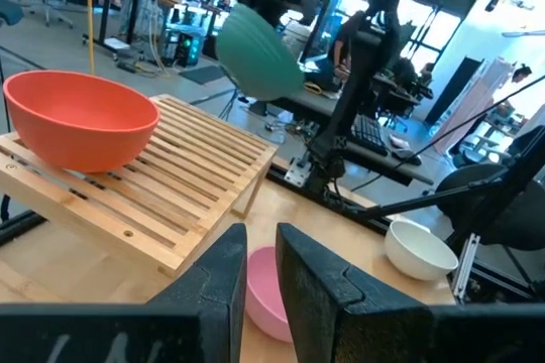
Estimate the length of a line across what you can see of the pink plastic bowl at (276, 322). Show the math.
Actual span ≈ 12.1 cm
Edges: (254, 251), (271, 336)
Apparent span = sqrt((271 - 254)^2 + (336 - 251)^2) = 87 px
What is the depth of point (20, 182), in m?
0.31
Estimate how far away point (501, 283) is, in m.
0.77
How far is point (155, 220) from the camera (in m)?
0.32
